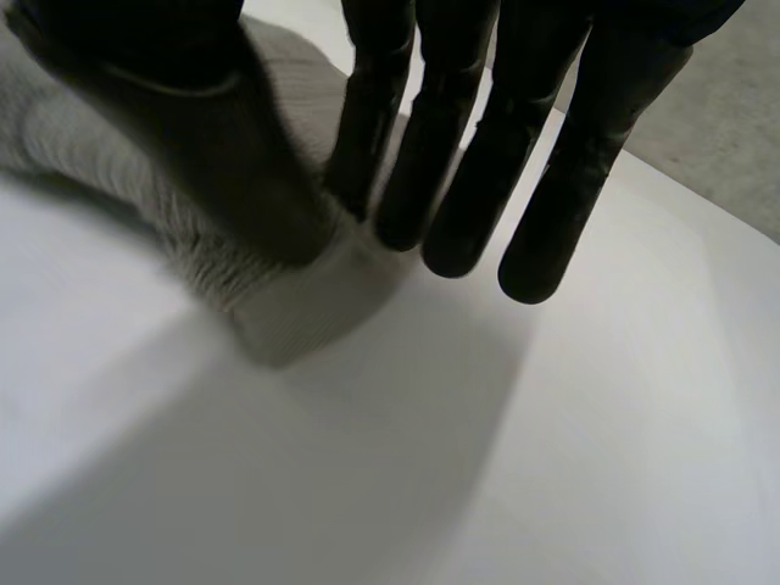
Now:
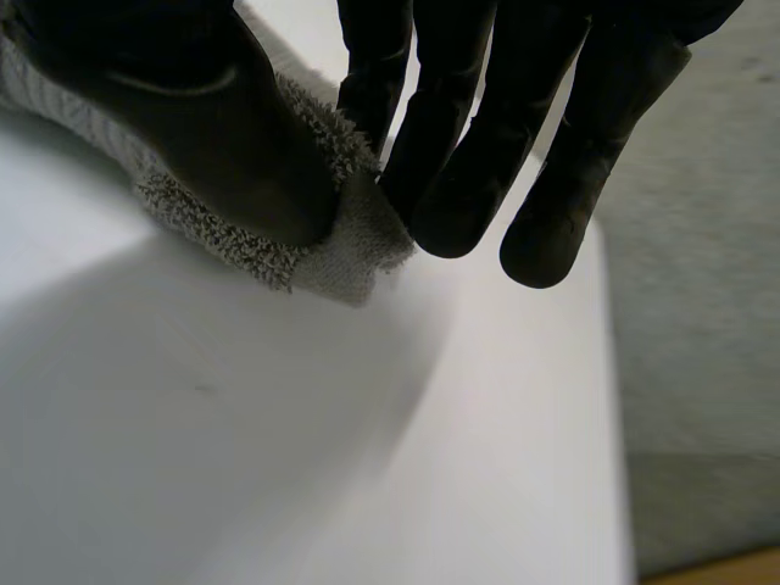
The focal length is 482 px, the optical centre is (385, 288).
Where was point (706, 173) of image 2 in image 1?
out of view
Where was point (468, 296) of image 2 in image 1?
[751, 403]
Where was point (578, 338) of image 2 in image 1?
out of view
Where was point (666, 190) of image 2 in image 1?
out of view
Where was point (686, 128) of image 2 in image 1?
out of view
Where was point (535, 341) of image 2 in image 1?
out of view
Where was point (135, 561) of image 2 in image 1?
out of view
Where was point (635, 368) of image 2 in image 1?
out of view
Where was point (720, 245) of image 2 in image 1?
out of view
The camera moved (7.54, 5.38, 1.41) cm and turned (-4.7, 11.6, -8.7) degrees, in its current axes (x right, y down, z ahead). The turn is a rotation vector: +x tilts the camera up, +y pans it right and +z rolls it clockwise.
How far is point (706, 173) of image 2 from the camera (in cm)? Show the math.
In image 1: out of view, so can't triangulate
Depth by eye ≈ 53.4 cm
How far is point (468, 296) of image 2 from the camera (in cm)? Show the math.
In image 1: (751, 403)
Lens distortion: small
Corrected for the turn = (751, 403) rotated by (4.7, -11.6, 8.7) degrees = (596, 391)
Disparity in x = 596 − 468 = 128 px
Pixels from centre = 596 − 385 = 211 px
Depth = (focal length × move right − pixels from centre × move ahead) ÷ disparity = (482 × 7.54 − 211 × 1.41) ÷ 128 = (3634.28 − 297.51) ÷ 128 = 3336.77 ÷ 128 = 26.1 cm
